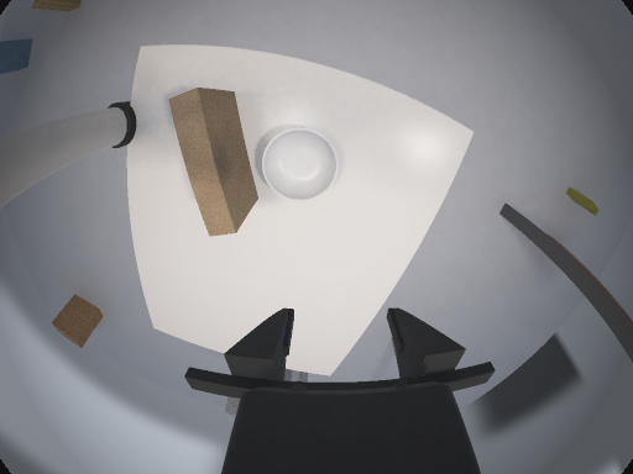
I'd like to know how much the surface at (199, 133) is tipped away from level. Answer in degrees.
1

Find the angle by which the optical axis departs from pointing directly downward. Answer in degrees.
30

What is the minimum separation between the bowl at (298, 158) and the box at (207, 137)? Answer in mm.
27

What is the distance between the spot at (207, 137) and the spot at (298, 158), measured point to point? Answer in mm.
158

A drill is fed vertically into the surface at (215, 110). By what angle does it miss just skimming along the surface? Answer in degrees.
0

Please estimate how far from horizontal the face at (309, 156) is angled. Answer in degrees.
0

